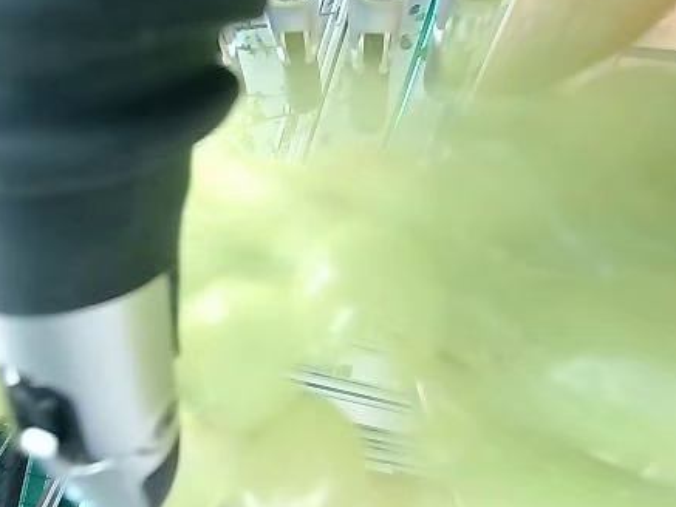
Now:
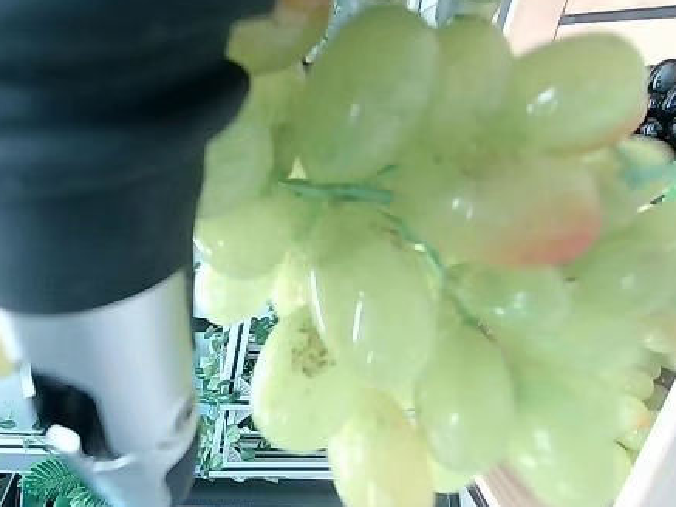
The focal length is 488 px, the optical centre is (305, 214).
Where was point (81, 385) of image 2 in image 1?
on the gripper
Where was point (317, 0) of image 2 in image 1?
moved
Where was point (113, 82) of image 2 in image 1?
on the gripper
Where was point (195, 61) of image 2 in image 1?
on the gripper
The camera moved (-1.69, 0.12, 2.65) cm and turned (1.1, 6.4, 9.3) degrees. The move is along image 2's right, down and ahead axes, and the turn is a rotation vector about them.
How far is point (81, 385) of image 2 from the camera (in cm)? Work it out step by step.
Same point in image 1: it moves with the camera, so can't triangulate
Depth ≈ 6.5 cm
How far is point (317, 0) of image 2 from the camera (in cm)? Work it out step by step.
Same point in image 1: it moved, so can't triangulate
Depth ≈ 8.6 cm
